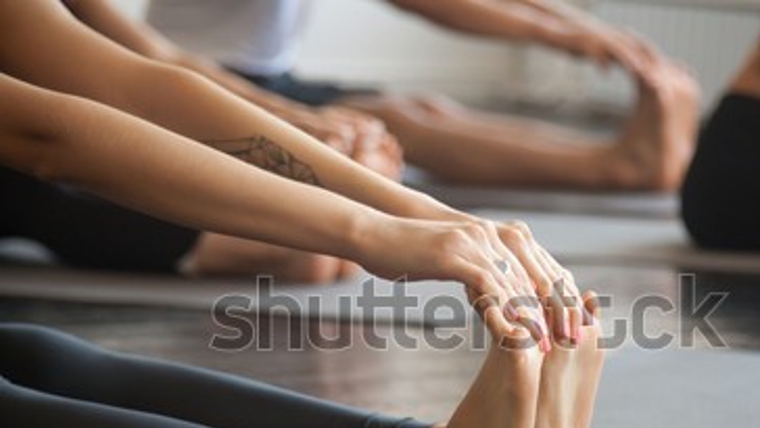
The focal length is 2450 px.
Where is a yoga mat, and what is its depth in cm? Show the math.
Position in the image: (548, 199)
Endpoints: (406, 180), (677, 209)
Size in pixels = √((677 − 406)² + (209 − 180)²) = 273 px
Actual size ≈ 48.0 cm
Depth = focal length × actual size ÷ size in pixels = 2450 × 48.0 ÷ 273 = 430.8 cm
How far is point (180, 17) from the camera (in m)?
3.658
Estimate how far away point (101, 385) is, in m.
2.153
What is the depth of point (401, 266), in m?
1.922
